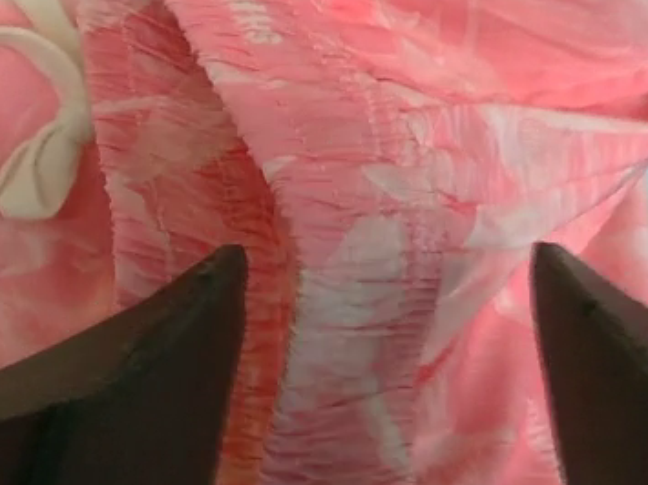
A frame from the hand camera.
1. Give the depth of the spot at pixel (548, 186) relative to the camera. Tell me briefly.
About 17.1 cm.
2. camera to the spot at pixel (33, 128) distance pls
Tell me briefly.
It's roughly 20.6 cm from the lens.
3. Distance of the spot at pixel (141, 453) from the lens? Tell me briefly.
Maybe 9.4 cm.
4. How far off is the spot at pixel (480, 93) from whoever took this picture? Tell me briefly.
Looks like 18.0 cm.
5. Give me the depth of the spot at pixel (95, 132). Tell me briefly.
About 19.0 cm from the camera.
